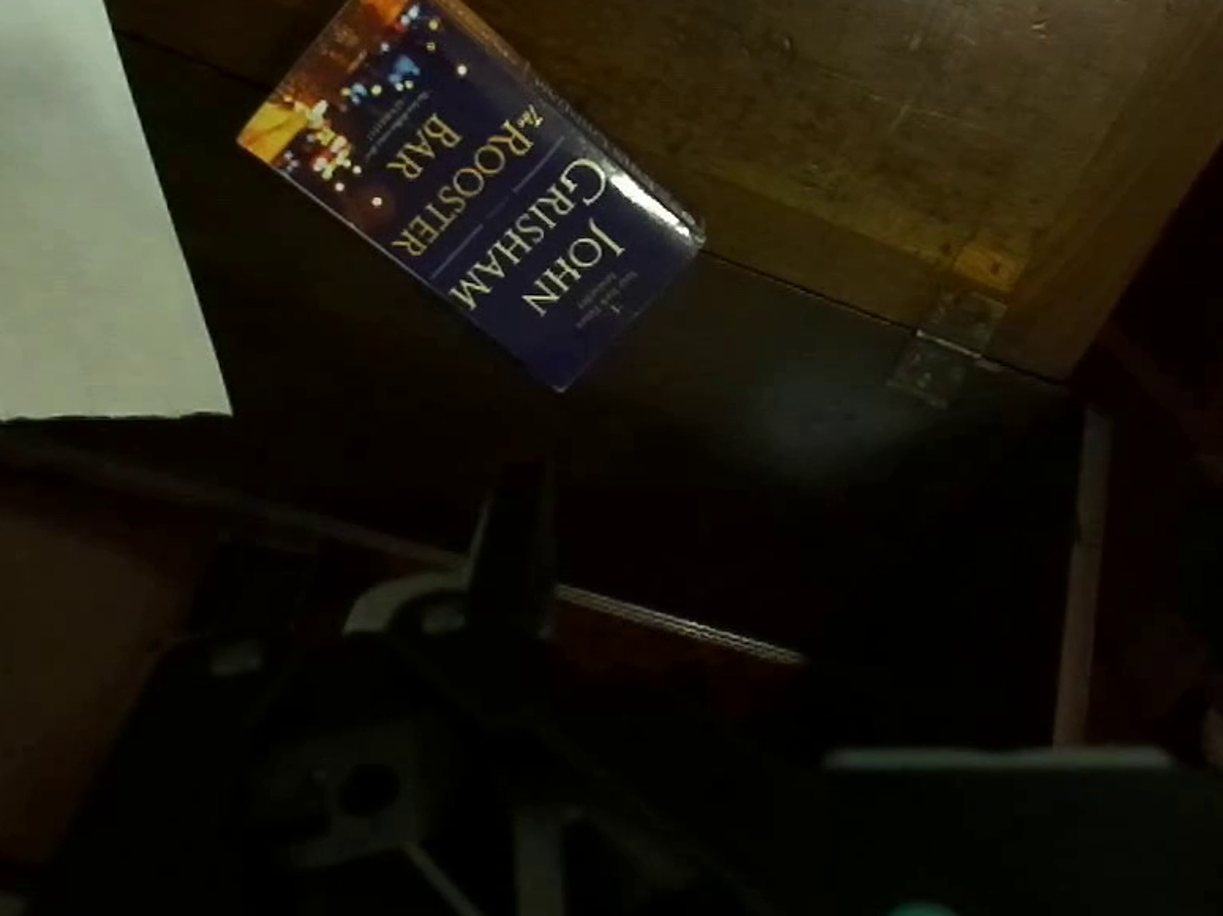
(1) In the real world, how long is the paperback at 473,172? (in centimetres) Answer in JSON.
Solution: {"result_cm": 19.3}
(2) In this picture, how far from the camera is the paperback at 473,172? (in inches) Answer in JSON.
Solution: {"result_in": 20.8}
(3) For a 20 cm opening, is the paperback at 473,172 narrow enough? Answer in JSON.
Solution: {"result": true}
